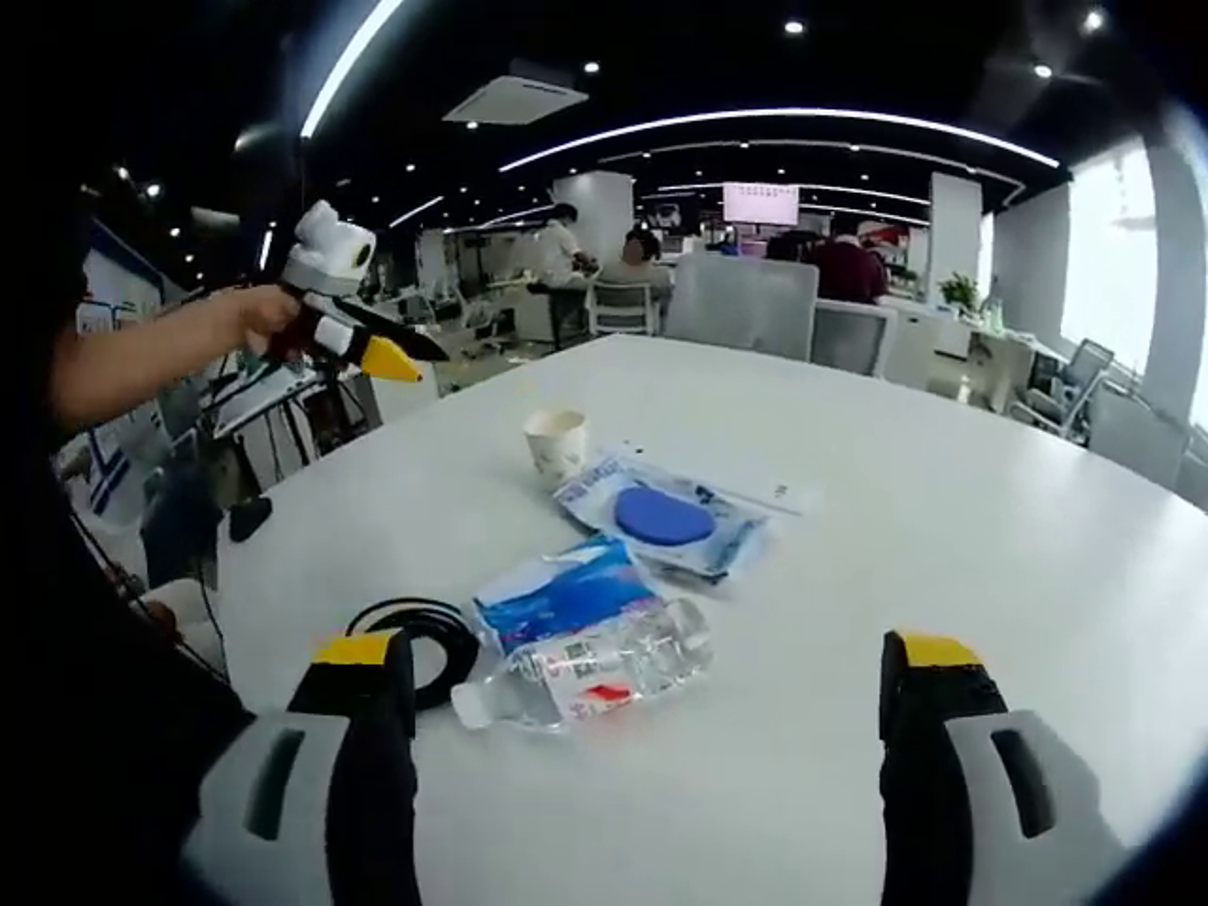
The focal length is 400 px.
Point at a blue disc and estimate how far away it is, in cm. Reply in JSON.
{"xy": [661, 520], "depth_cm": 40.9}
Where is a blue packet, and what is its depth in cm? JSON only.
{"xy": [580, 586], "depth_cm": 30.6}
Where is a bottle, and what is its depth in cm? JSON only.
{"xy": [559, 680], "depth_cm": 21.4}
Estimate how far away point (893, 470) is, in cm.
49.8
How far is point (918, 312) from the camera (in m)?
2.348
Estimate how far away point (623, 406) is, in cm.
71.7
